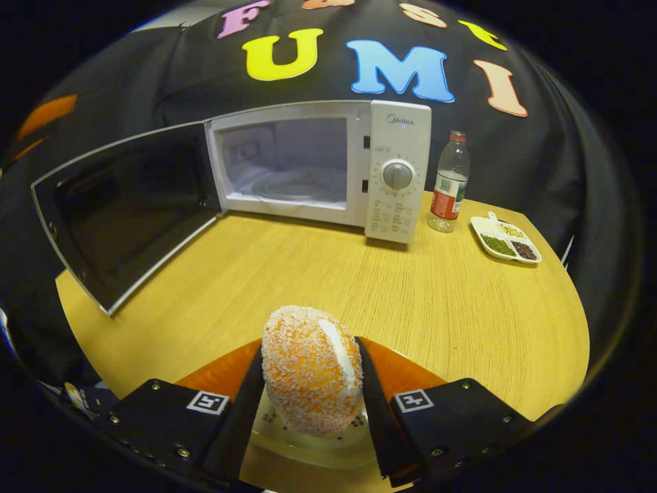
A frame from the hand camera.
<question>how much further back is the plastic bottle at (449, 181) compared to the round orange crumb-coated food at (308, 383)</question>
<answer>25.4 centimeters.</answer>
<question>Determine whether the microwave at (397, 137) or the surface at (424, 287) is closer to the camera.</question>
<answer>The microwave at (397, 137).</answer>
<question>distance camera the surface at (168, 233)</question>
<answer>30.2 centimeters.</answer>
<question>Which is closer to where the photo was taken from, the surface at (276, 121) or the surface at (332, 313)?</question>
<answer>The surface at (332, 313).</answer>
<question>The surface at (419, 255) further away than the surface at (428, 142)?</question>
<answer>Yep.</answer>
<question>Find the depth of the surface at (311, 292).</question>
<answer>27.2 centimeters.</answer>
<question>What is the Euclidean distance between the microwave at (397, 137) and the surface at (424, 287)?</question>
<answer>22.9 centimeters.</answer>
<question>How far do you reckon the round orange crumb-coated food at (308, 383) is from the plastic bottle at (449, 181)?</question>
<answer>40.2 centimeters.</answer>
